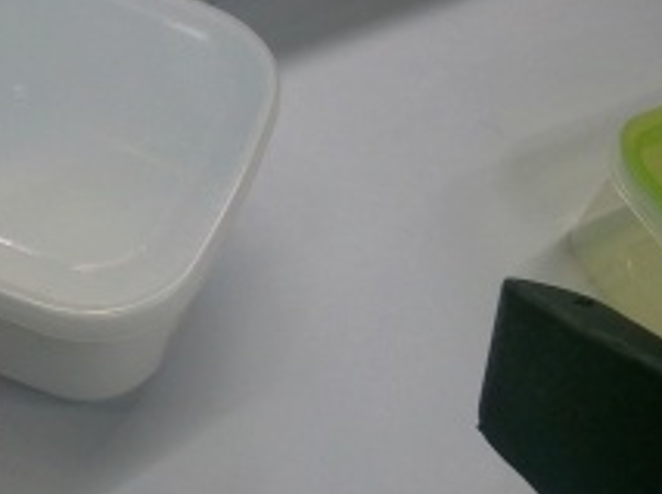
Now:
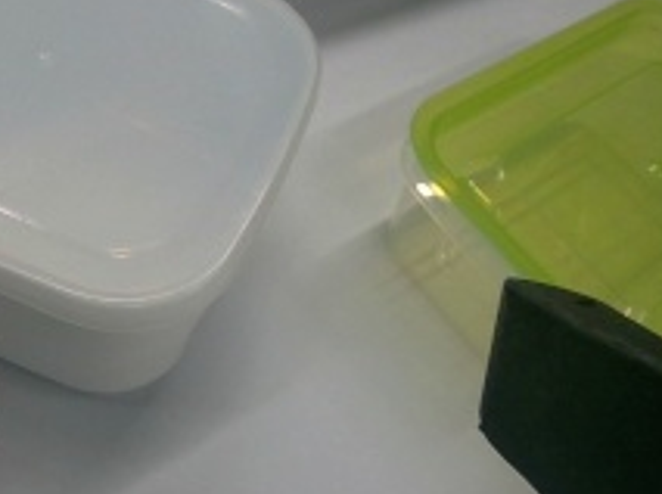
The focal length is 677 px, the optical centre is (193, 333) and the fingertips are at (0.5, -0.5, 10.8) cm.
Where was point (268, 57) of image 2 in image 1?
[229, 77]
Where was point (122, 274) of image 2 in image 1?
[95, 288]
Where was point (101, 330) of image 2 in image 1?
[78, 341]
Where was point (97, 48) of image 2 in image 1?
[69, 78]
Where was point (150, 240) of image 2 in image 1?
[122, 255]
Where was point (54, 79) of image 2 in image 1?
[28, 111]
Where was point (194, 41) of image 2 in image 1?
[159, 67]
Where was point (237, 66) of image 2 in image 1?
[200, 88]
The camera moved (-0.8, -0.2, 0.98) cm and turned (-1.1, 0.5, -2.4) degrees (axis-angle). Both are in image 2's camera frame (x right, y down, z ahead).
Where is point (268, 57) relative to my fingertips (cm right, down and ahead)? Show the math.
Same point in image 1: (229, 77)
Lens distortion: small
With the camera's turn undone = (229, 77) rotated by (1.1, -0.5, 2.4) degrees = (234, 64)
Shift in x = 234 - 268 = -34 px
Pixels from centre = 234 - 193 = 41 px
Depth = (focal length * move right - pixels from centre * move ahead) / shift = (677 * (-0.8) - 41 * 0.98) / (-34) = (-541.6 - 40.18) / (-34) = -581.78 / (-34) = 17.1 cm
Right of the camera = (x - centre x) * depth / focal length = (268 - 193) * 17.1 / 677 = 1.9 cm
Down from the camera = (y - centre y) * depth / focal length = (57 - 333) * 17.1 / 677 = -7.0 cm
Offset = (right, down, depth) - fingertips = (1.9, -7.0, 17.1) - (0.5, -0.5, 10.8) = (1.4, -6.5, 6.3) cm
Is that point where the fingertips would close? no
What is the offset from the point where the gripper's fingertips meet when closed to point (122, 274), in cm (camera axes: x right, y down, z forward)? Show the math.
Same point in image 1: (95, 288)
Lens distortion: small
With the camera's turn undone = (95, 288) rotated by (1.1, -0.5, 2.4) degrees = (91, 271)
Shift in x = 91 - 122 = -31 px
Pixels from centre = 91 - 193 = -102 px
Depth = (focal length * move right - pixels from centre * move ahead) / shift = (677 * (-0.8) - (-102) * 0.98) / (-31) = (-541.6 - (-99.96)) / (-31) = -441.64 / (-31) = 14.2 cm
Right of the camera = (x - centre x) * depth / focal length = (122 - 193) * 14.2 / 677 = -1.5 cm
Down from the camera = (y - centre y) * depth / focal length = (274 - 333) * 14.2 / 677 = -1.2 cm
Offset = (right, down, depth) - fingertips = (-1.5, -1.2, 14.2) - (0.5, -0.5, 10.8) = (-2.0, -0.7, 3.4) cm
Is that point where the fingertips would close? no
